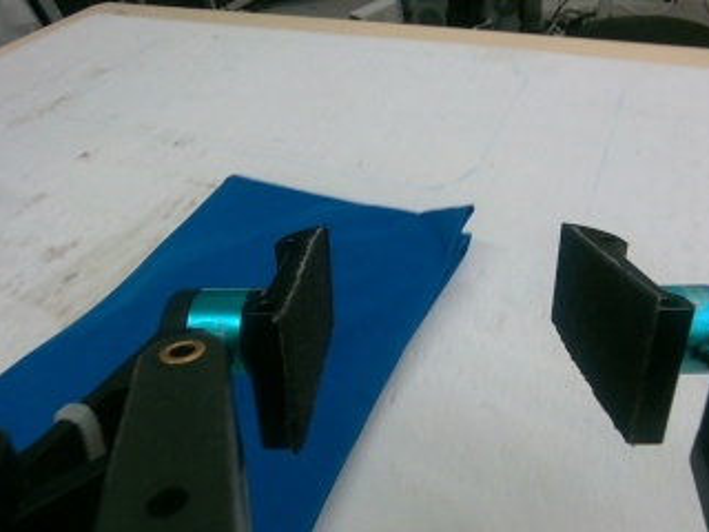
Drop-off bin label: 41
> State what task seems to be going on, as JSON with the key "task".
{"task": "handling or folding a blue cloth"}
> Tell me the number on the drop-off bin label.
The drop-off bin label is 41.
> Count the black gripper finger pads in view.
Two finger pads.
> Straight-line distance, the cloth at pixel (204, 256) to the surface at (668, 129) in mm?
297 mm
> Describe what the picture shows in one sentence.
An open black gripper with teal metallic parts is held over a pale, marked work surface with a folded blue cloth lying on it.
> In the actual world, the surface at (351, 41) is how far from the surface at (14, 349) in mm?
375 mm
